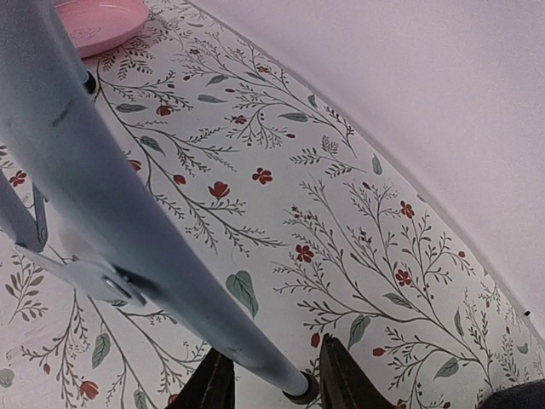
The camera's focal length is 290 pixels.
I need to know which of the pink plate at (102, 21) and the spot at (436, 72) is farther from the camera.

The pink plate at (102, 21).

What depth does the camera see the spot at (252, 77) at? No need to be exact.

About 0.32 m.

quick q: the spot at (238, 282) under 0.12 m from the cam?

Nope.

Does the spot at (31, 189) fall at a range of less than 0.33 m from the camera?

Yep.

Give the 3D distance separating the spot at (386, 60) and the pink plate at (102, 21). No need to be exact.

About 0.40 m.

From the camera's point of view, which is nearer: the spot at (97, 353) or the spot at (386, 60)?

The spot at (97, 353).

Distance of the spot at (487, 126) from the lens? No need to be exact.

About 0.23 m.

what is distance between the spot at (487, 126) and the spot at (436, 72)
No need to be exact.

About 0.07 m.

